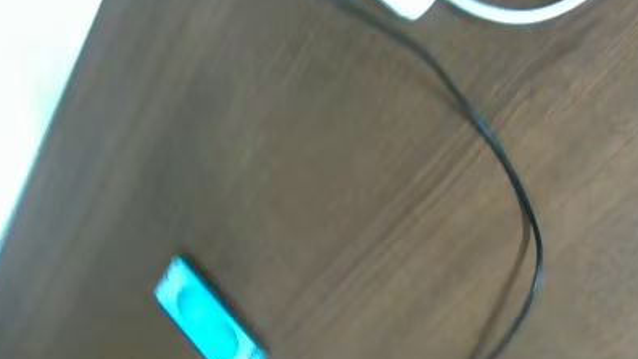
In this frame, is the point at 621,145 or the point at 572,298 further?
the point at 572,298

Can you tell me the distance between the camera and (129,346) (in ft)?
2.10

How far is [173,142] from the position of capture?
57.0 centimetres

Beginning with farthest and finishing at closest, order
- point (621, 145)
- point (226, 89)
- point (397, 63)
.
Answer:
point (226, 89) → point (397, 63) → point (621, 145)

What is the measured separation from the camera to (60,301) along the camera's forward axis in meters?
0.70

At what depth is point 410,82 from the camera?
42.9 centimetres

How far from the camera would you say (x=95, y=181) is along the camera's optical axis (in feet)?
2.10

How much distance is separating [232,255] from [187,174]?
0.321 feet

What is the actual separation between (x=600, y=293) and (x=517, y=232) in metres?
0.07

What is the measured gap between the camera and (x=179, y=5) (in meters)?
0.55

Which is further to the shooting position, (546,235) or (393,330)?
(393,330)

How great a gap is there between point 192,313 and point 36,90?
308 millimetres

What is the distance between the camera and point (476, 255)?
41.0cm

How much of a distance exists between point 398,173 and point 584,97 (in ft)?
0.51

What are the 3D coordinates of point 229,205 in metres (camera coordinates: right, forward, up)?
(-0.088, 0.539, -0.027)

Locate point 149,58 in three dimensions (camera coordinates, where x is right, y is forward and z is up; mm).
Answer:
(-176, 578, 125)

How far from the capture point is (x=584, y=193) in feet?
1.20

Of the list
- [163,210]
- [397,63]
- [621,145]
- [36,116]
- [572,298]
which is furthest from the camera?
[36,116]

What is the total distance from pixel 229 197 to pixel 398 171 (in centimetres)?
18.6

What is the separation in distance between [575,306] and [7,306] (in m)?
0.75

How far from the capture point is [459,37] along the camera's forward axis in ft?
1.33

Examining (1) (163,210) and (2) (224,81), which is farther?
(1) (163,210)

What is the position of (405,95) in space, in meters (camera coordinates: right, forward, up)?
(0.072, 0.432, 0.068)
